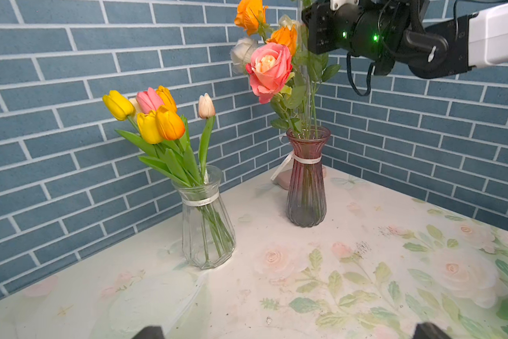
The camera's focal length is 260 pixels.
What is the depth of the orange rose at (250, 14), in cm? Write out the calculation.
Physical size ≈ 6.8 cm
Edge pixels: (241, 27), (262, 0)
Apparent size = √((262 - 241)² + (27 - 0)²) = 34 px
Depth = focal length · physical size / apparent size = 260 · 6.8 / 34 = 52.0 cm
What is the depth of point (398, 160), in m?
0.815
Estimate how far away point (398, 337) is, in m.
0.414
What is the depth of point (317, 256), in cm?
56.5
